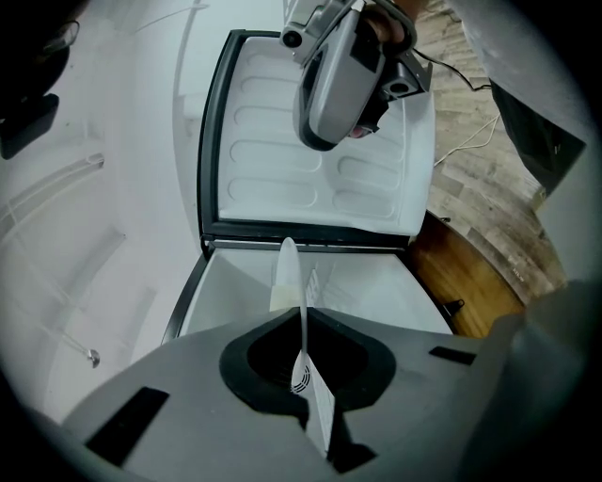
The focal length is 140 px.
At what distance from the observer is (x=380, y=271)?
39.0 cm

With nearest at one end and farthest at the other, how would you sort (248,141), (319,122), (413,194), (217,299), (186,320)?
(319,122) < (186,320) < (248,141) < (217,299) < (413,194)

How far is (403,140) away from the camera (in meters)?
0.27

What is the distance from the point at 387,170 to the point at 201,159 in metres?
0.38

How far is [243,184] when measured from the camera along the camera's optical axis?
0.760 ft

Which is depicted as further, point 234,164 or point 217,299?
point 217,299

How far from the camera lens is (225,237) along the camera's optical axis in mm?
247

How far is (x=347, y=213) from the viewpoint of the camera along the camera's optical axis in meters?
0.30

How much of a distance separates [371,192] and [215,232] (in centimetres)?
33.6

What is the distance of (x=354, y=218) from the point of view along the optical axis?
0.981 ft

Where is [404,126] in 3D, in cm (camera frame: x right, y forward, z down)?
(26.2, 25.4, -28.7)

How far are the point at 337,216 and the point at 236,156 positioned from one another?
0.22 metres

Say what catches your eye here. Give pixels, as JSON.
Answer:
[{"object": "plate", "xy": [288, 273]}]

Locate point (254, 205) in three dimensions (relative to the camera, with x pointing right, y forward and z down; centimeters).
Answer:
(-8.4, 24.4, -6.2)

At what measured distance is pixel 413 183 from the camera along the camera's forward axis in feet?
0.96

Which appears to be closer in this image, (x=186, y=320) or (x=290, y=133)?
(x=186, y=320)

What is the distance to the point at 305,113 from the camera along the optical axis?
0.07 metres

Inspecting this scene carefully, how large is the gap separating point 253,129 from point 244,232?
190 millimetres
